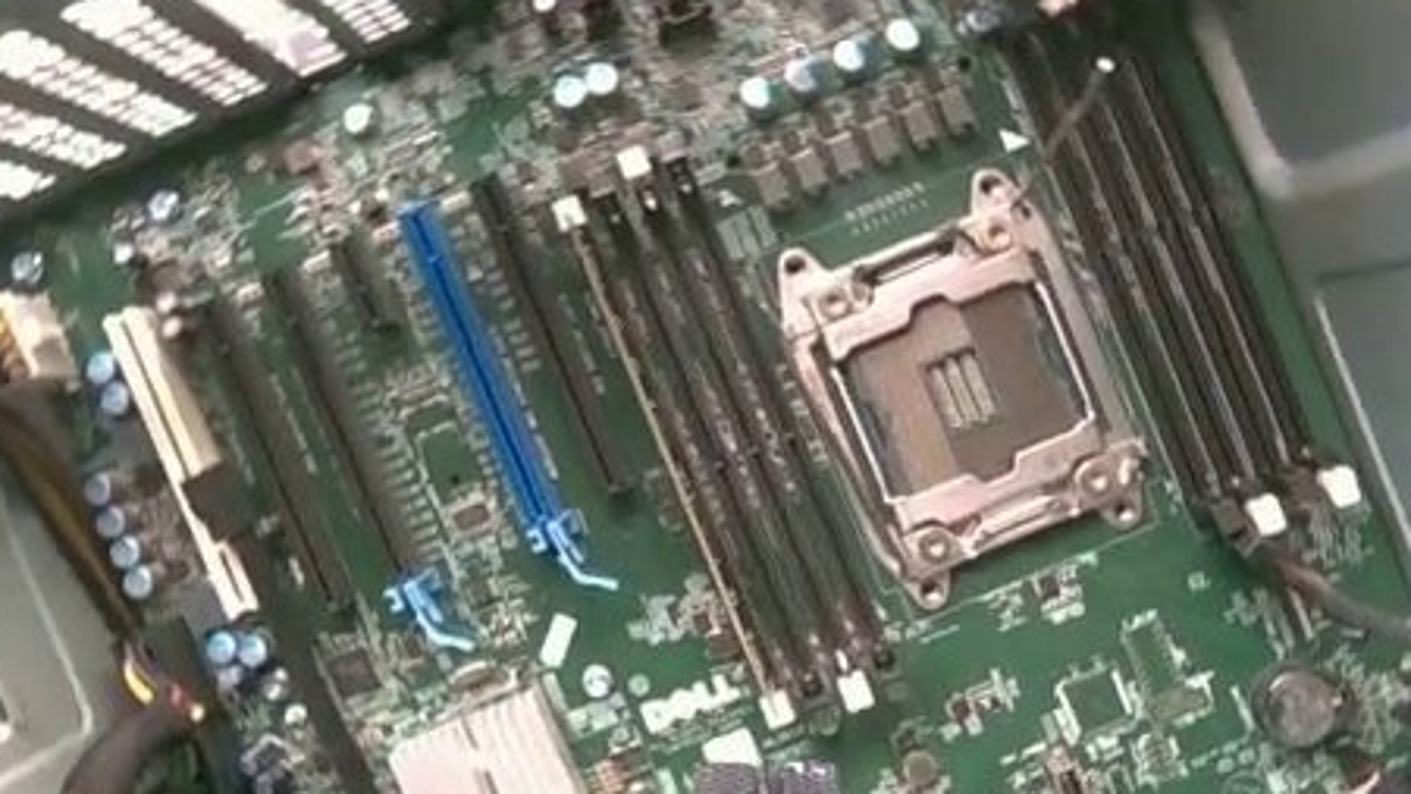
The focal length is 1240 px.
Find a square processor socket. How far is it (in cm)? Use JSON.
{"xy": [948, 362], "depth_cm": 32.9}
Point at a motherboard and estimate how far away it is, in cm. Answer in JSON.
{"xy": [766, 353], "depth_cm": 33.0}
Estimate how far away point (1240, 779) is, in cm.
33.5
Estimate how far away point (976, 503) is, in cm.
32.7
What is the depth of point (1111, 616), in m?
0.333
